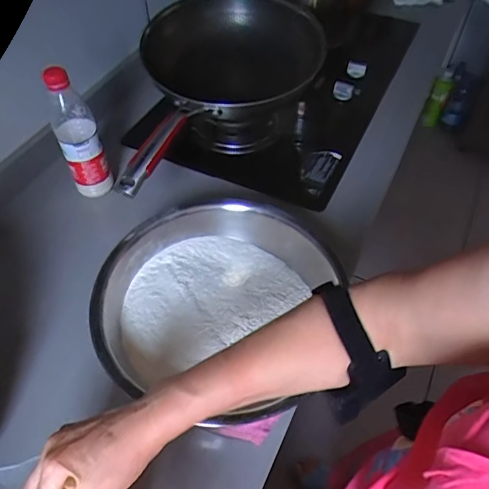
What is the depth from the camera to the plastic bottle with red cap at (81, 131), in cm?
76.3
